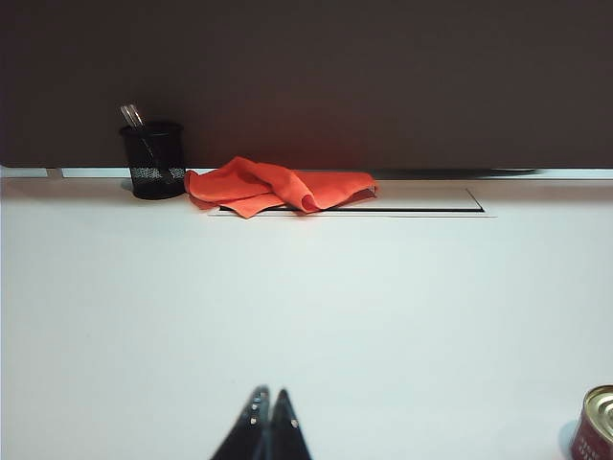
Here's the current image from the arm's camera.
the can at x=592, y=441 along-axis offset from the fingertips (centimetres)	9.7
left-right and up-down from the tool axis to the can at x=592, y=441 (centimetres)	right 16.8 / down 14.8
